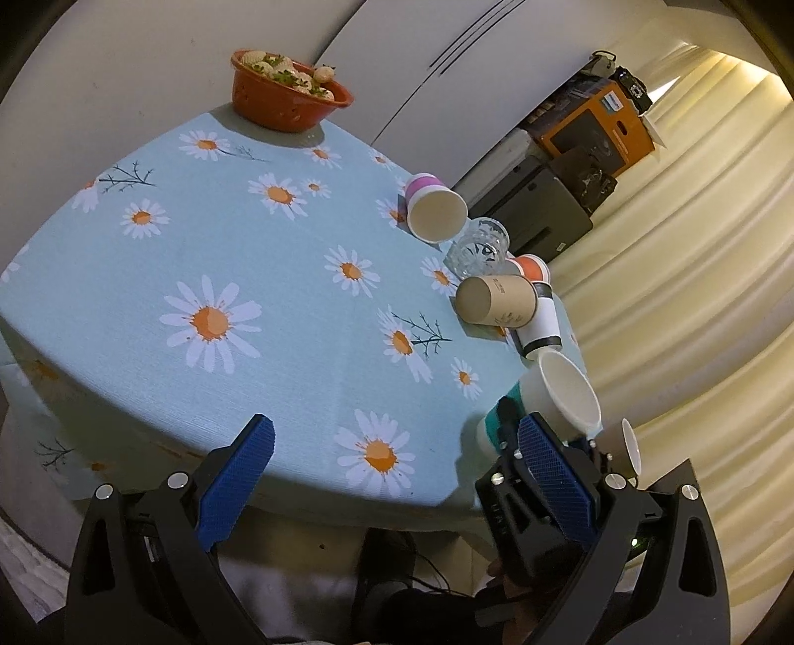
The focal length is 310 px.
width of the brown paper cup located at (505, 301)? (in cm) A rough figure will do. I'd put it at 5cm.
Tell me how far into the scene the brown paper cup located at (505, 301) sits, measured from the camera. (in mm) 315mm or so.
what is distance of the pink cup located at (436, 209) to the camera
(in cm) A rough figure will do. Close to 35cm.
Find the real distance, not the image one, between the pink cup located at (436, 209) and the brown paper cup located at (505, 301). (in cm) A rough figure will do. Around 14cm, point to point.
